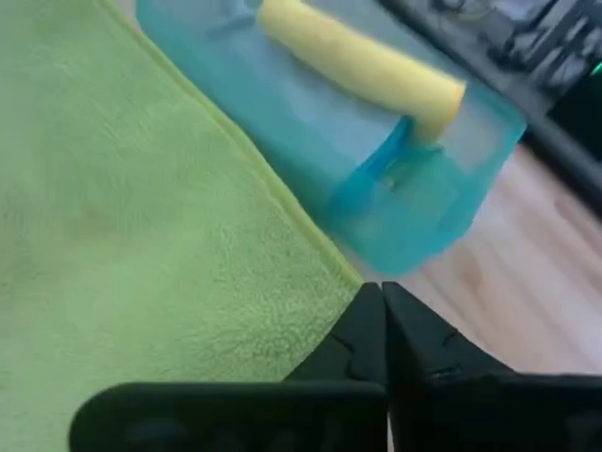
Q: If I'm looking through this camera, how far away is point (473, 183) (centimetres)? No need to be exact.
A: I'd estimate 27 centimetres.
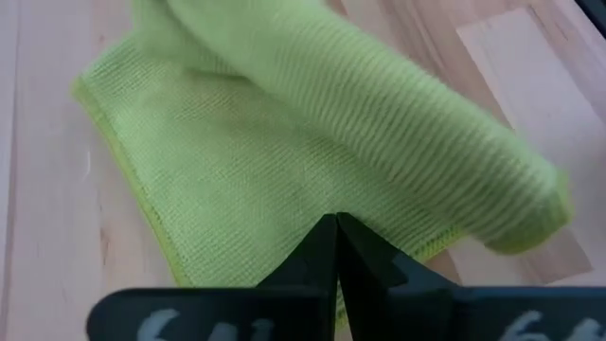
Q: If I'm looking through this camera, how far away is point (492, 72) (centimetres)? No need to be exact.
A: I'd estimate 13 centimetres.
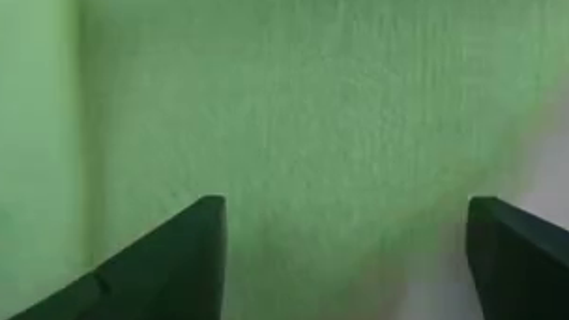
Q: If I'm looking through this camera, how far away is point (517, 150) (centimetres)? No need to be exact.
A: I'd estimate 12 centimetres.
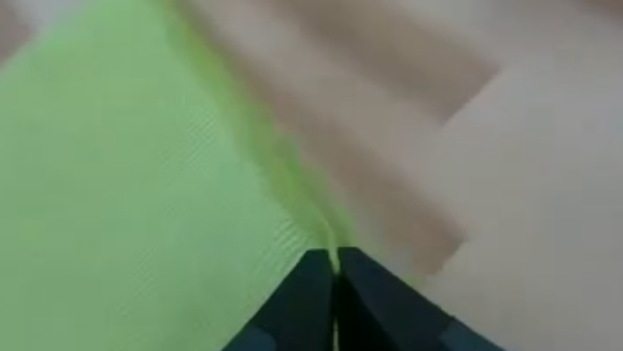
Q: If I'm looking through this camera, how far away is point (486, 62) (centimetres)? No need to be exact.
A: I'd estimate 16 centimetres.
